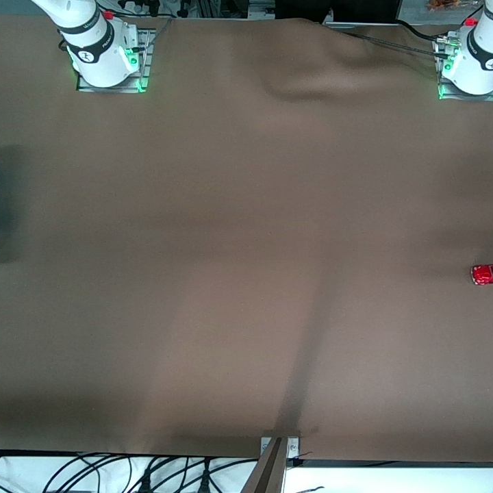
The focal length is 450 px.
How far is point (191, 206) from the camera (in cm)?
114.3
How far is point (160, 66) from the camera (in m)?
1.279
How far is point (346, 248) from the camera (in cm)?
110.5
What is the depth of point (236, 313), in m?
1.048
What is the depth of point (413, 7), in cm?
218.7
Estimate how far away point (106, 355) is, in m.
1.019
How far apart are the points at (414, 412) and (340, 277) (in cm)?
34.2
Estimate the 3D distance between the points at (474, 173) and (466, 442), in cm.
65.5
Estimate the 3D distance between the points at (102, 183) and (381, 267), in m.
0.744
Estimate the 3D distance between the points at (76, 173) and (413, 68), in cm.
96.7
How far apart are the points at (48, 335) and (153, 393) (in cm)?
28.3
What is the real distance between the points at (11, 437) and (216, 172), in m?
0.758
